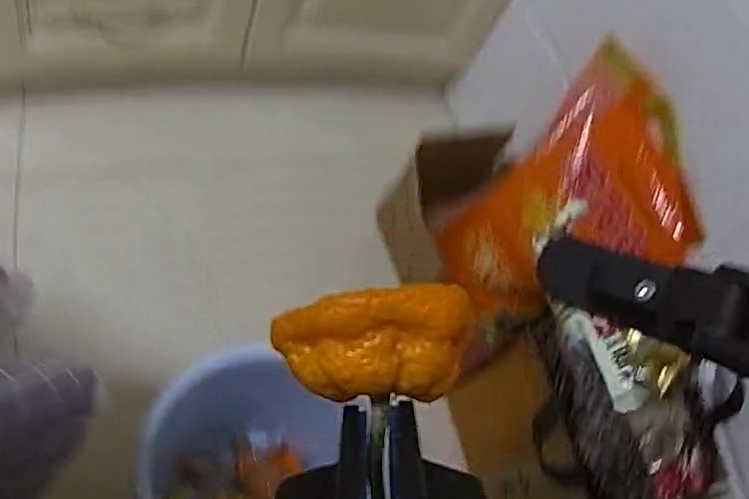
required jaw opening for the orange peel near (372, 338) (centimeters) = 2.1
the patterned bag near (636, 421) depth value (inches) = 24.8
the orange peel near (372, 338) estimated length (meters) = 0.039
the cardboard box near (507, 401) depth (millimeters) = 732
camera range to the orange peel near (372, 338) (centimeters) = 11.3
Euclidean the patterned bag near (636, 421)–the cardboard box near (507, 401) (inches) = 6.5
